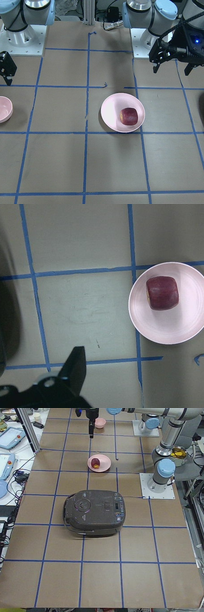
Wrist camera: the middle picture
* **sideways alignment to the dark red apple at (163, 292):** 4.5 cm right
* **gripper advance to level with the wide pink plate at (195, 314):** 34.6 cm
* **the wide pink plate at (195, 314) sideways distance from gripper:** 13.4 cm right
* **TCP to the dark red apple at (163, 292) along tool axis:** 27.1 cm
